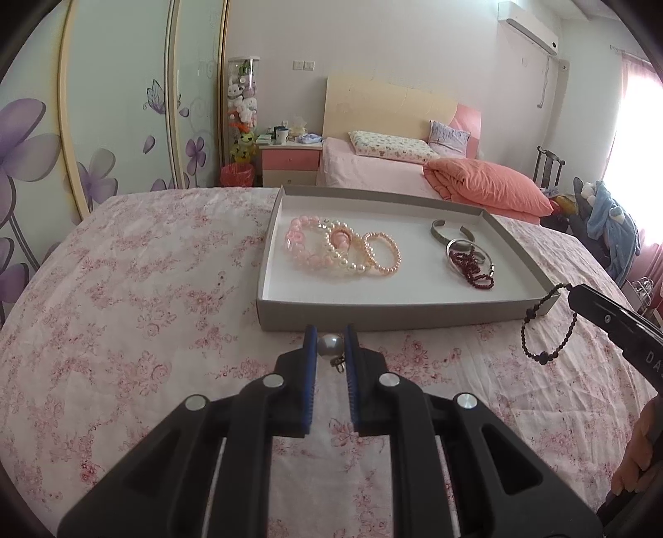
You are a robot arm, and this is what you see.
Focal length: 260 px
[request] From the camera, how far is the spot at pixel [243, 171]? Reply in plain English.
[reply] The camera sees the spot at pixel [243, 171] at a depth of 6.0 ft.
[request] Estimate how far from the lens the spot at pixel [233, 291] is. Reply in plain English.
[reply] From where the picture was taken, the spot at pixel [233, 291] is about 0.7 ft away.
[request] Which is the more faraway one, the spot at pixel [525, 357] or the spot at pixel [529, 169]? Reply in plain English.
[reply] Of the spot at pixel [525, 357] and the spot at pixel [529, 169], the more remote from the camera is the spot at pixel [529, 169].
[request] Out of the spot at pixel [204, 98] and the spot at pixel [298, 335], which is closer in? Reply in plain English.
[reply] Out of the spot at pixel [204, 98] and the spot at pixel [298, 335], closest to the camera is the spot at pixel [298, 335].
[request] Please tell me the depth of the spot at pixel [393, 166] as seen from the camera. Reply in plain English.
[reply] From the viewpoint of this photo, the spot at pixel [393, 166] is 5.0 ft away.
